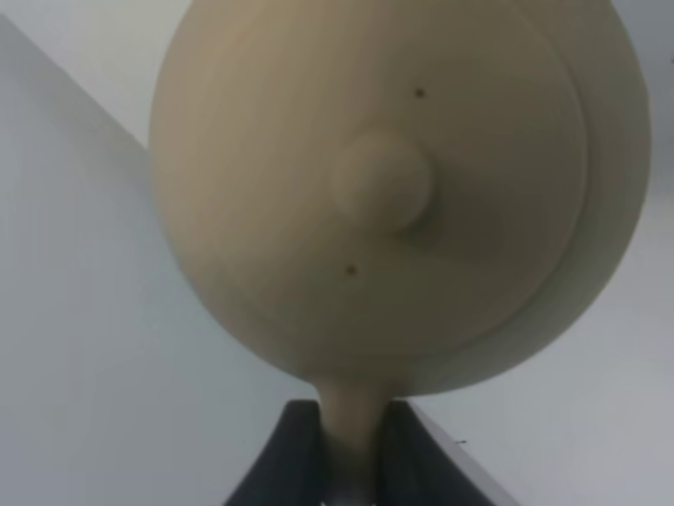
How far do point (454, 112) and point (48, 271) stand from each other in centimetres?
31.2

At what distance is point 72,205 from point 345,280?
0.971 feet

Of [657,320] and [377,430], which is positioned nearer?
[377,430]

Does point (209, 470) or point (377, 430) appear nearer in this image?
point (377, 430)

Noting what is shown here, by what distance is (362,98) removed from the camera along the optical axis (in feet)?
0.255

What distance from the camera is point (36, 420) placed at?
344 mm

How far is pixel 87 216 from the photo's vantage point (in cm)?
34.5

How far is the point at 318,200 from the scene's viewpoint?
3.14 inches

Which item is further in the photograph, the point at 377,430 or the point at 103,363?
the point at 103,363

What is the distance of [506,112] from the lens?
0.080m

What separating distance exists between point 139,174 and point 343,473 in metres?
0.285

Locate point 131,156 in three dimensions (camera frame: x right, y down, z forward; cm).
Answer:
(-11.0, -5.1, 34.6)

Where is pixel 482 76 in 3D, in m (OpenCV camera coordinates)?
(0.018, -0.021, 0.079)

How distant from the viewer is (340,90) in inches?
3.06

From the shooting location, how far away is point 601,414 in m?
0.277

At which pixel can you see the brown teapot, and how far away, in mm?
(315,190), 80 mm

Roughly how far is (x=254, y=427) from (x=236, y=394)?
0.021m

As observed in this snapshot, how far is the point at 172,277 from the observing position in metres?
0.354
